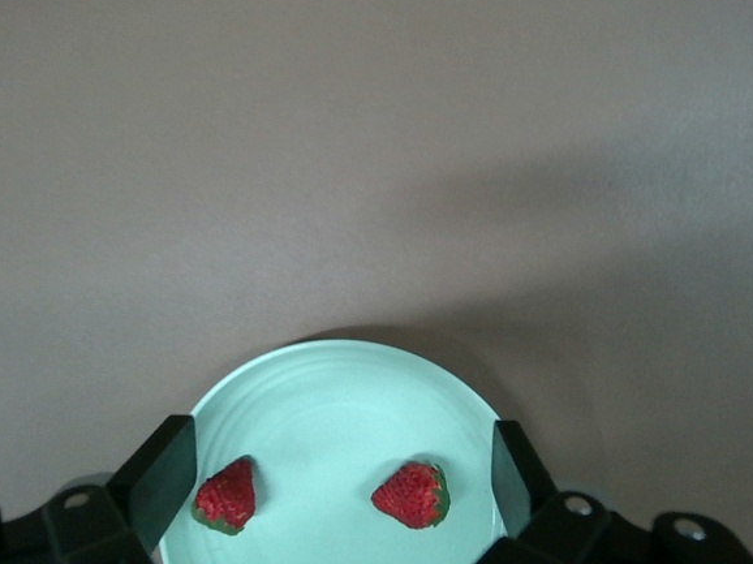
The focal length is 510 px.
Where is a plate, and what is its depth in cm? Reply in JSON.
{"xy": [327, 414], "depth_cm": 27.7}
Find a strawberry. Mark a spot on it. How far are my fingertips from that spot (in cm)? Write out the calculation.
Where the fingertips would meet: at (344, 447), depth ≈ 16.4 cm
Strawberry: at (414, 498), depth ≈ 25.3 cm
Forward = object depth - fingertip depth = 25.3 - 16.4 = 8.9 cm
Right of the fingertips ≈ 3.0 cm
Down from the fingertips ≈ 5.9 cm
Distance = √(forward² + right² + down²) = √(8.9² + 3.0² + 5.9²) = 11.1 cm
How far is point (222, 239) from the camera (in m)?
0.285
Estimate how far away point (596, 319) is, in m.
0.267
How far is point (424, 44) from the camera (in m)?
0.271
